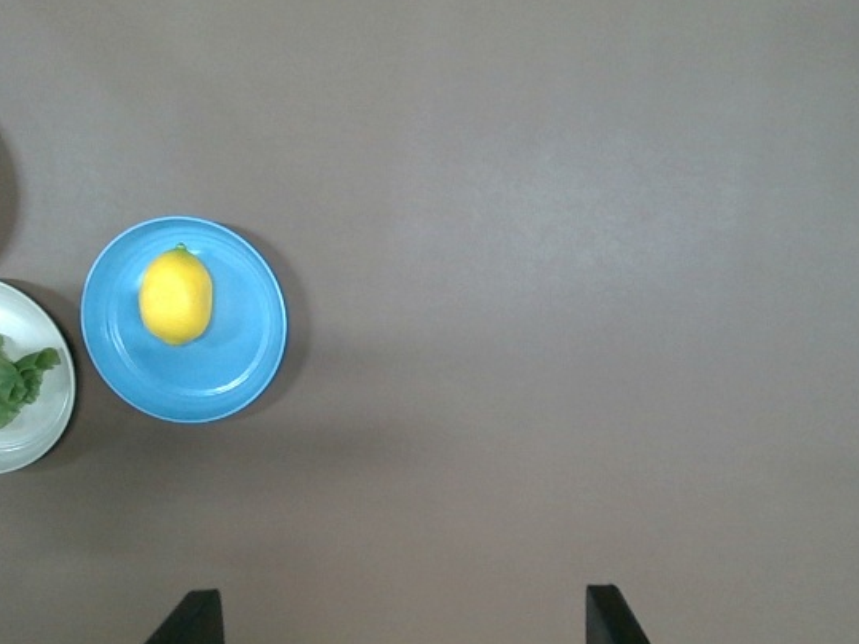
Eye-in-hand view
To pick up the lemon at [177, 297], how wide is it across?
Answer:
Approximately 6.7 cm.
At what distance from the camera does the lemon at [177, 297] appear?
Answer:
Approximately 53.9 cm.
